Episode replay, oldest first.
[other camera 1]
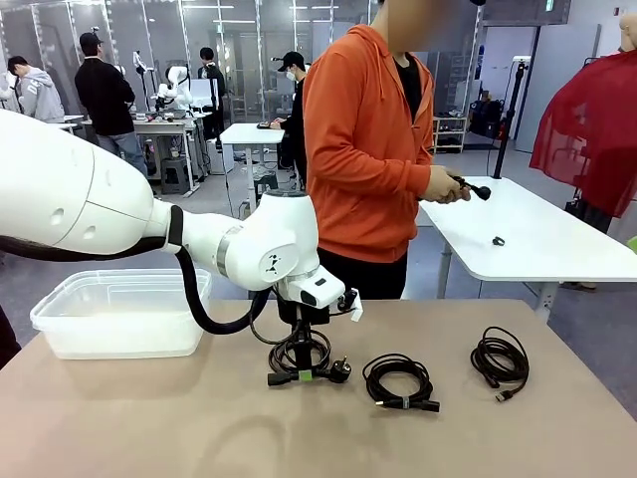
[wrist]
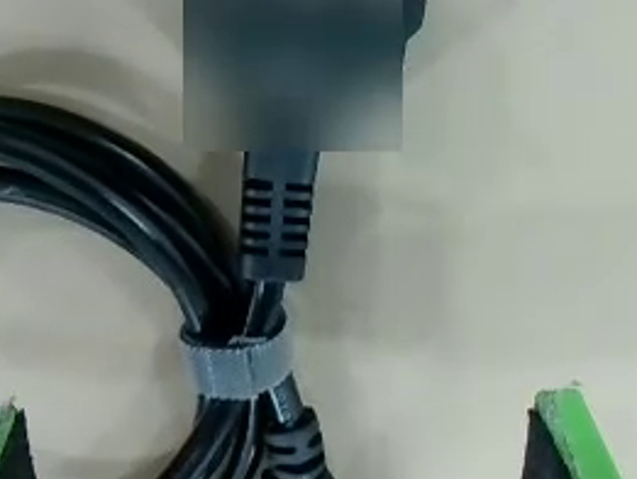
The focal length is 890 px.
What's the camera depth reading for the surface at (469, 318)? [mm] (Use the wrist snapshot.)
185
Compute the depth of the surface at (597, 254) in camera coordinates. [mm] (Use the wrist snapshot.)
181
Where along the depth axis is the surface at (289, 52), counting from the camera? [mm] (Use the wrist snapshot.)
125
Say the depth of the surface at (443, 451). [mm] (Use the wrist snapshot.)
198
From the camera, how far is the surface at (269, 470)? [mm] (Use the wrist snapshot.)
180
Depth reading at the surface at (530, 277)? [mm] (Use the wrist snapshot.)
182
